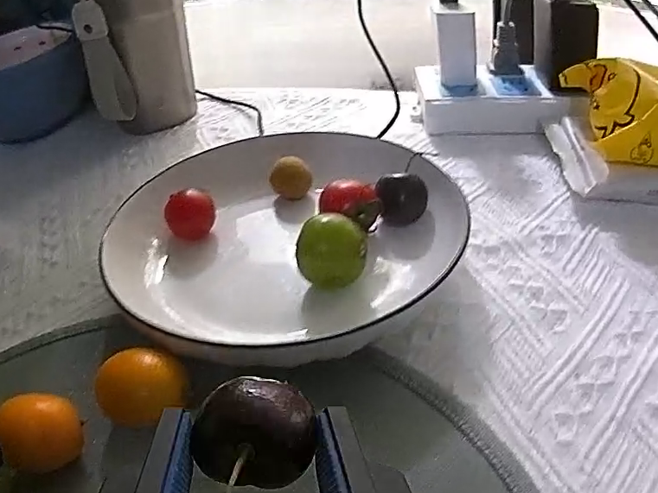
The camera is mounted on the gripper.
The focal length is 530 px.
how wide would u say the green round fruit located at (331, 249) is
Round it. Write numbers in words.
Three centimetres
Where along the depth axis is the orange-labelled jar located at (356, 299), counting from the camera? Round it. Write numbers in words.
Not found
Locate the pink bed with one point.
Pink bed not found
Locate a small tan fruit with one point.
(290, 174)
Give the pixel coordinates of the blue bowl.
(13, 88)
